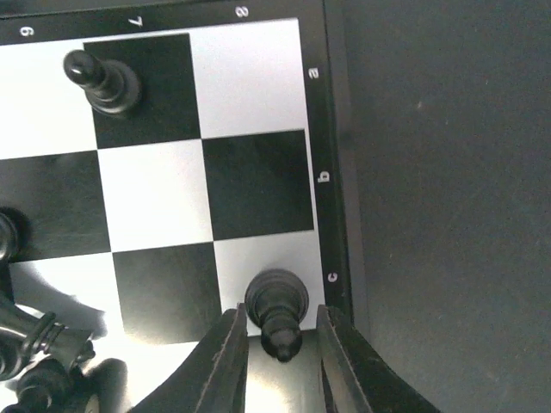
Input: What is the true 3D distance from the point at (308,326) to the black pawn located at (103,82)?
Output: 3.6 in
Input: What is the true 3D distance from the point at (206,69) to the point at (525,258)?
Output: 5.2 in
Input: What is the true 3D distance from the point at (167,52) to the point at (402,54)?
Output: 3.1 in
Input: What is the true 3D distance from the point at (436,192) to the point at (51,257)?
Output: 5.2 in
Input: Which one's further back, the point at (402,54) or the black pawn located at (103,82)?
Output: the point at (402,54)
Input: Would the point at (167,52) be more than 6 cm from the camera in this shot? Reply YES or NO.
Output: YES
